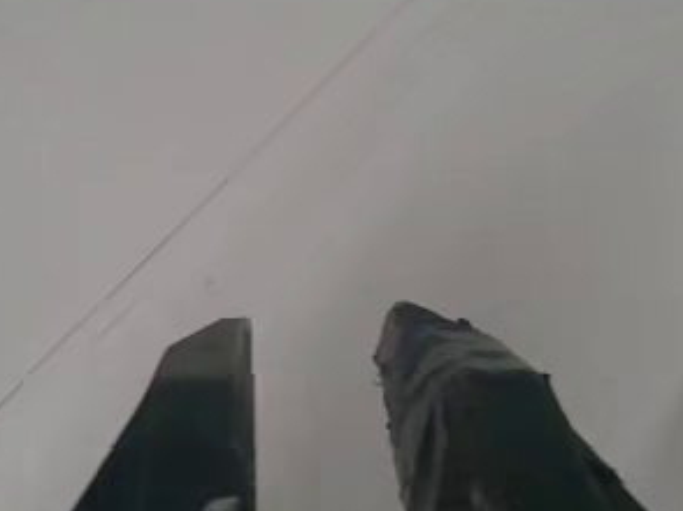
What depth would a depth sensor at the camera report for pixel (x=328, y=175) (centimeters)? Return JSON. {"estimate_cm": 26.6}
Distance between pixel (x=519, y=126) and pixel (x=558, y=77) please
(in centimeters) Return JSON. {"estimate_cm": 2.0}
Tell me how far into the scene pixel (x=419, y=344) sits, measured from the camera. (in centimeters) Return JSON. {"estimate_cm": 8.6}
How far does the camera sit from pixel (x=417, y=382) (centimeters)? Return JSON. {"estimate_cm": 8.1}
